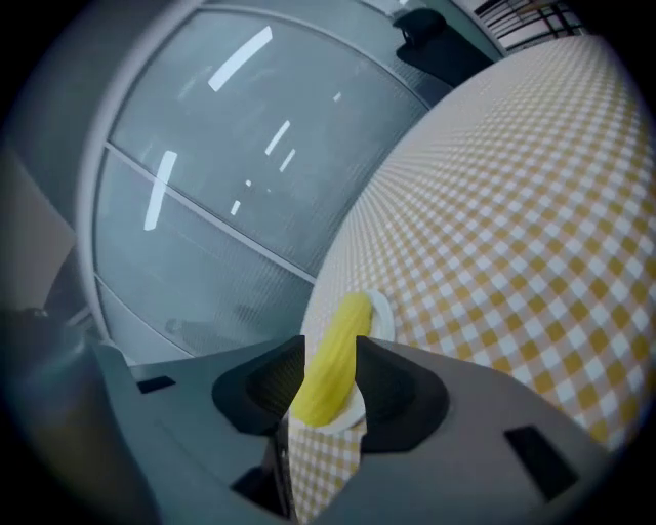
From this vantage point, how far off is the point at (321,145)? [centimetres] It's 56 cm away.
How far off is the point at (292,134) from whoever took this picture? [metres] Maybe 0.53 m.
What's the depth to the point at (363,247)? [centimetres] I'd estimate 32 cm.
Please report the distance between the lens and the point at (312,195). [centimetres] 63 cm, roughly.
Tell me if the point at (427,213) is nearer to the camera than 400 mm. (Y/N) Y
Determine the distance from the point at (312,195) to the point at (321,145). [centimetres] My estimate is 22 cm.
